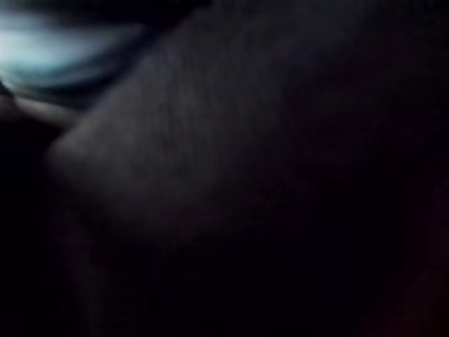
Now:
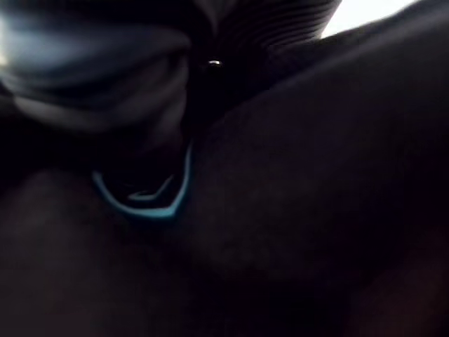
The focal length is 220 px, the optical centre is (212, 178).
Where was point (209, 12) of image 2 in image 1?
moved
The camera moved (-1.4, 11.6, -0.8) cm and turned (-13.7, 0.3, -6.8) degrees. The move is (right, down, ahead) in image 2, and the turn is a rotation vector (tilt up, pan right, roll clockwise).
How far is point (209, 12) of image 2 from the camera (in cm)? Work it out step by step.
In image 1: it moved, so can't triangulate
Estimated depth ≈ 6.6 cm
